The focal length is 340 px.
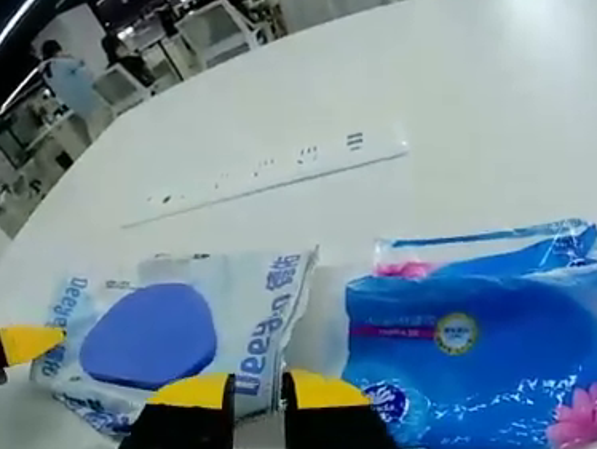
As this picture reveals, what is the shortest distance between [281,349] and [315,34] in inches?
26.50

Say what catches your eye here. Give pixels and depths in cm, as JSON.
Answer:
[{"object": "blue tissue pack", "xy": [497, 336], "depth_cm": 11.4}, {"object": "power strip", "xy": [273, 170], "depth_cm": 29.2}]

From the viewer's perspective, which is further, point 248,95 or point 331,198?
point 248,95

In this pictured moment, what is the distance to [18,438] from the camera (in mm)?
158

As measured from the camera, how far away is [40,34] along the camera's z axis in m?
3.466

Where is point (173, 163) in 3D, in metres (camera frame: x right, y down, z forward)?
(-0.157, -0.078, 0.402)

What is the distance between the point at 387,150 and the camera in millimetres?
251

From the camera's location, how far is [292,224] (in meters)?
0.232

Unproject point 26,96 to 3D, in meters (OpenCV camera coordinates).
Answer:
(-4.086, -1.994, 3.621)

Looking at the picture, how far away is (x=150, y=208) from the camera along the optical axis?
33.6 cm

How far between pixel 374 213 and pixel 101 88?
116.57 inches

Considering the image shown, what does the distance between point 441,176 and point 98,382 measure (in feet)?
0.848

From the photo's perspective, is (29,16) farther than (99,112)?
Yes

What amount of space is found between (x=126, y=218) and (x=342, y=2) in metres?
1.231

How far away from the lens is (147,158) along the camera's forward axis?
1.509 feet

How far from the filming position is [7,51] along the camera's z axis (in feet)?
10.618

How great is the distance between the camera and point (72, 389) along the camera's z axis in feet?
0.551

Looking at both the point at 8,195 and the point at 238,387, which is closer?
the point at 238,387
